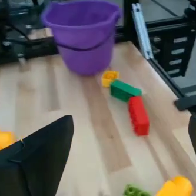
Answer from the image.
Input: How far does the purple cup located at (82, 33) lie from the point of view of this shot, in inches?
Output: Close to 13.6 inches.
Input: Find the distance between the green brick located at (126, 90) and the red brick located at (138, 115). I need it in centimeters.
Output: Estimated: 6.6 centimeters.
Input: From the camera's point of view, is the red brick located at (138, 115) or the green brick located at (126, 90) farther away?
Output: The green brick sits farther back.
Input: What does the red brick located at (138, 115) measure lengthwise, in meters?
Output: I'd say 0.070 meters.
